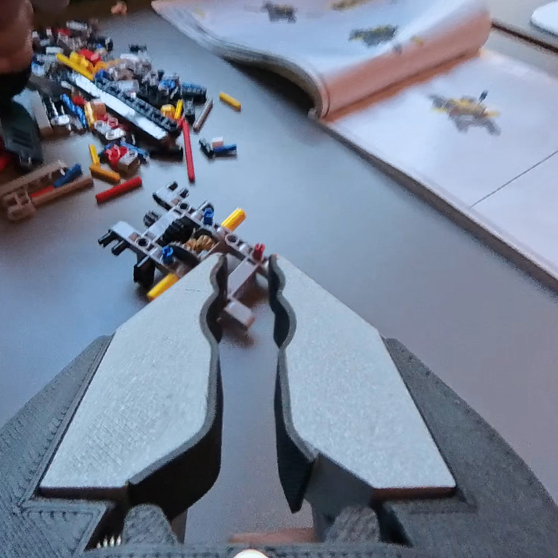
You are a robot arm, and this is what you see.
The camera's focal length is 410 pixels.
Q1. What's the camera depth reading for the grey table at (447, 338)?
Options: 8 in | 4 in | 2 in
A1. 8 in

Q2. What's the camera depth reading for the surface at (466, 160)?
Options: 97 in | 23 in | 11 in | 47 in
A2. 11 in

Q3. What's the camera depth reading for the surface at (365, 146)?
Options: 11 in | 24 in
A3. 11 in

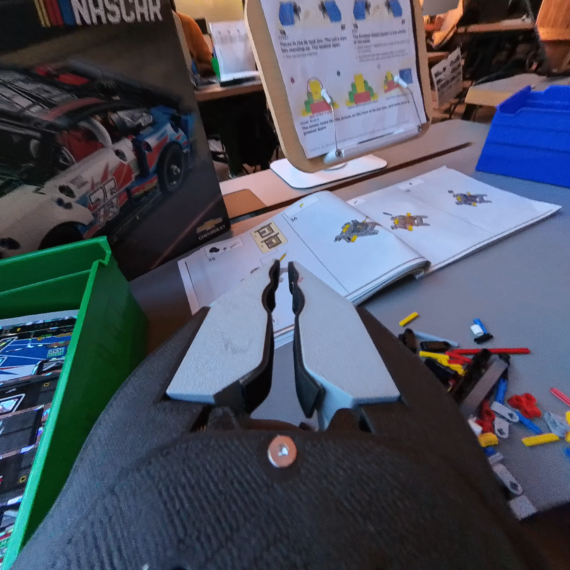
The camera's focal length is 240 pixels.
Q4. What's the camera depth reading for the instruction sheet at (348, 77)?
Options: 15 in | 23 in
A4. 15 in

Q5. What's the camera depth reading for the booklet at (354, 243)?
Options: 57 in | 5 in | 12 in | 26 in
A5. 12 in

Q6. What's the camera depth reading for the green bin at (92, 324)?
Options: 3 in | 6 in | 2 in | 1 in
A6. 6 in

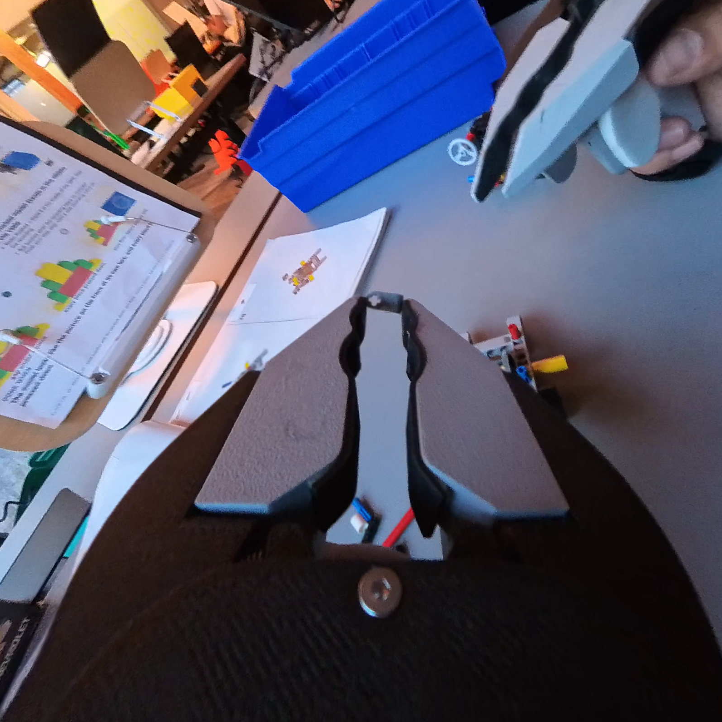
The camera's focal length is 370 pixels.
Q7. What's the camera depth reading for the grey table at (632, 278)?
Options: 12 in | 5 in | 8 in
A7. 8 in

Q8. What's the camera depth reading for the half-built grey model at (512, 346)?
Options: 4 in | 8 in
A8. 8 in

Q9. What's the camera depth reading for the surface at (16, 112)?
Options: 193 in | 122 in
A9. 193 in

